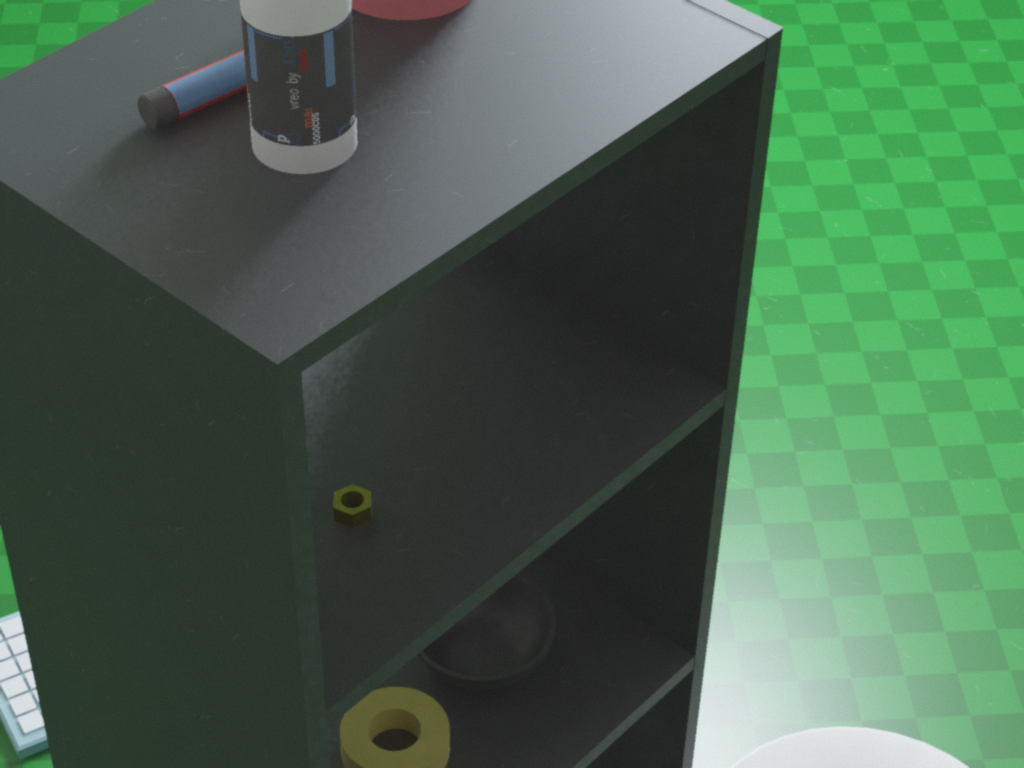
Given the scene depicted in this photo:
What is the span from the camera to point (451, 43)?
993 mm

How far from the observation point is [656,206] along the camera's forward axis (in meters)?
1.118

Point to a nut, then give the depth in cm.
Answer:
[352, 498], 108.2 cm

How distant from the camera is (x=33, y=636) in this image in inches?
45.96

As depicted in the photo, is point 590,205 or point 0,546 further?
point 0,546

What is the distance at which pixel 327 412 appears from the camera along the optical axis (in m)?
1.136

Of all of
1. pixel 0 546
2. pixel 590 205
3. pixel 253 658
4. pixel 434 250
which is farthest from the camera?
pixel 0 546

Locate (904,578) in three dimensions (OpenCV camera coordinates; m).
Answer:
(0.320, 0.159, 1.690)

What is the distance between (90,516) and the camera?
1025 millimetres

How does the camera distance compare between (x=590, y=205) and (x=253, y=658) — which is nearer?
(x=253, y=658)

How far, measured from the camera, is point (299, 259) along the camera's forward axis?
2.855 ft

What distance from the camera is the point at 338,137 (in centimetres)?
90.9

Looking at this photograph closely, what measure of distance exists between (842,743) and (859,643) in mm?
118

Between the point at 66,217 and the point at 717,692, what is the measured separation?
85.1 cm

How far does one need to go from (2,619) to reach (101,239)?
0.818m

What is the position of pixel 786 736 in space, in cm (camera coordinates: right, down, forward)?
(20.4, 26.2, 154.2)

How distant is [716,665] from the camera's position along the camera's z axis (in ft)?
5.312

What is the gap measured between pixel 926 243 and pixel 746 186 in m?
0.994
